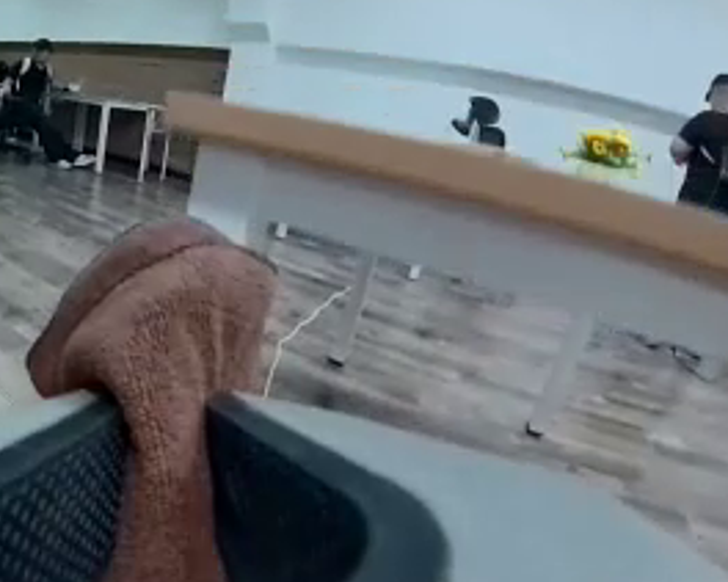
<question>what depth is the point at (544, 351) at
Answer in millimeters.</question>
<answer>2193</answer>
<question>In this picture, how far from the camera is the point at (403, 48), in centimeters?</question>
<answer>306.5</answer>
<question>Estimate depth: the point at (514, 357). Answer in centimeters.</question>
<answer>203.9</answer>
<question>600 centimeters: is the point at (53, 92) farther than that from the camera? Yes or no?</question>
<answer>no</answer>
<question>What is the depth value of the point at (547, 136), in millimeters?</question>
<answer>3160</answer>
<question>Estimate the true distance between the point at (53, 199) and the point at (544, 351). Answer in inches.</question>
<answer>115.8</answer>
